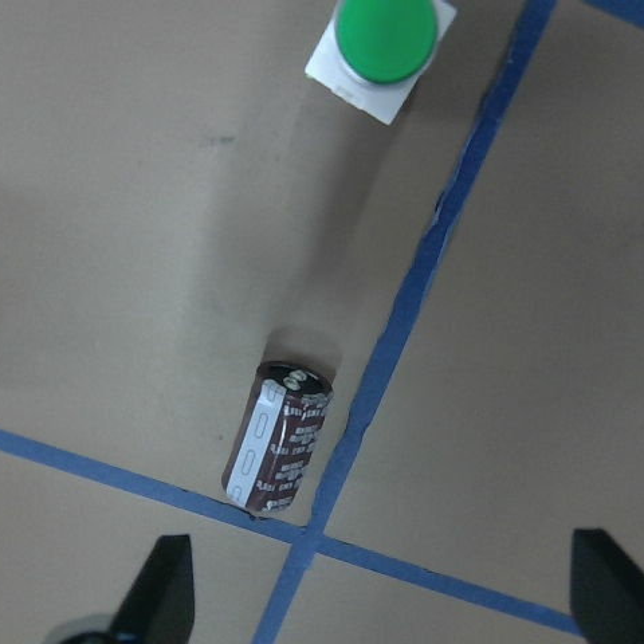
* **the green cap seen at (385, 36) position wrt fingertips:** right 0.002 m, then up 0.128 m, then forward 0.003 m
